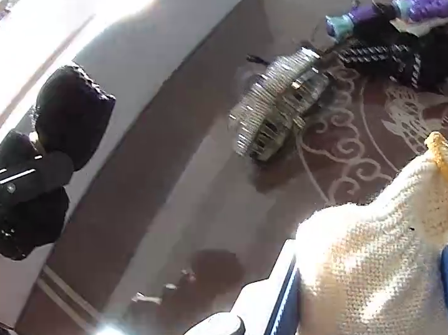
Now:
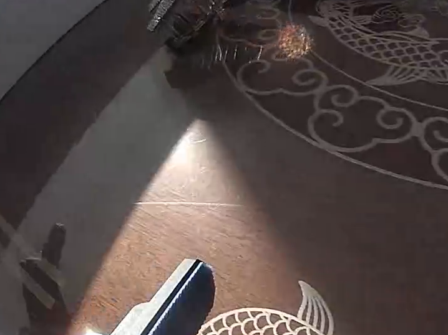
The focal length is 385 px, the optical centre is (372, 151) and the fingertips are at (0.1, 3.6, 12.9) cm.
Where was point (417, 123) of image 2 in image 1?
out of view
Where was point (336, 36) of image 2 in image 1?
[412, 147]
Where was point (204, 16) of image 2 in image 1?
[284, 128]
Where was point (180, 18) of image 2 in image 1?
[262, 135]
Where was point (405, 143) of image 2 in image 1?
out of view
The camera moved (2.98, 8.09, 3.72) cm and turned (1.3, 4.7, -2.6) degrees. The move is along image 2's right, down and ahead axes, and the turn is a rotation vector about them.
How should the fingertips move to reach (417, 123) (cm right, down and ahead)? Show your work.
Same point in image 1: out of view, so can't triangulate
Depth ~ 19.9 cm
Right of the camera = (x - centre x) * depth / focal length = (417 - 372) * 19.9 / 385 = 2.3 cm
Down from the camera = (y - centre y) * depth / focal length = (123 - 151) * 19.9 / 385 = -1.4 cm
Offset = (right, down, depth) - fingertips = (2.3, -1.4, 19.9) - (0.1, 3.6, 12.9) = (2.2, -5.0, 7.0) cm
If I closed now, would that point be between the fingertips? no
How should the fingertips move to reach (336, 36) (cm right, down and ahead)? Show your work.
Same point in image 1: (412, 147)
Lens distortion: small
With the camera's turn undone = (412, 147) rotated by (-1.3, -4.7, 2.6) degrees = (380, 157)
Disparity in y = 157 - 36 = 121 px
Pixels from centre = 157 - 151 = 6 px
Depth = (focal length * move down - pixels from centre * move ahead) / disparity = (385 * 8.09 - 6 * 3.72) / 121 = (3114.65 - 22.32) / 121 = 3092.33 / 121 = 25.6 cm
Right of the camera ~ -2.5 cm
Down from the camera ~ -7.9 cm
Offset = (right, down, depth) - fingertips = (-2.5, -7.9, 25.6) - (0.1, 3.6, 12.9) = (-2.6, -11.5, 12.7) cm
If I closed now, would that point be between the fingertips? no
